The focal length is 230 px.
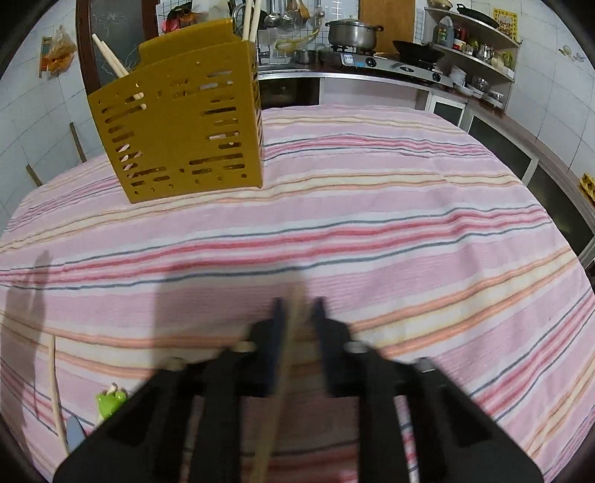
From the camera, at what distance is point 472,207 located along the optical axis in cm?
17.3

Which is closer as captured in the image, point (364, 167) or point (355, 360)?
point (355, 360)

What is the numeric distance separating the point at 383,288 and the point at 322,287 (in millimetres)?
37

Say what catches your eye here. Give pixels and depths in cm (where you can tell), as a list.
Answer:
- wooden chopstick [279,386]
- cloth [372,222]: 16.5 cm
- loose chopstick [54,394]

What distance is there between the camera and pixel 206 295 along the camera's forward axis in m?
0.13

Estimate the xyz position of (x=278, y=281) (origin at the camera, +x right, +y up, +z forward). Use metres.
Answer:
(-0.012, -0.022, 0.136)

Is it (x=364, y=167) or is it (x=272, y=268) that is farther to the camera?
(x=364, y=167)

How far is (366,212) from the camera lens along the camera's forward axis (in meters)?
0.17

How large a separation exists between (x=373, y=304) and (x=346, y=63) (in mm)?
1044

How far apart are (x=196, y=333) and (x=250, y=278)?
0.157 feet

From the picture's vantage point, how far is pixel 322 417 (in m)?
0.09

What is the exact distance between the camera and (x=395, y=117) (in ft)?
1.03

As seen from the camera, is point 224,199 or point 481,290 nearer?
point 481,290

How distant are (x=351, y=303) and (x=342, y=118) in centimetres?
27.6

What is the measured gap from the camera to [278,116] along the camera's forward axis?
297 millimetres

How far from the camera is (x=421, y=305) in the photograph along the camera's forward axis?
121 millimetres

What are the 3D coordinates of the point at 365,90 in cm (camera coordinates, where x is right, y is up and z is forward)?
(30.7, 70.4, 84.4)

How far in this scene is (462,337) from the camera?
104 millimetres
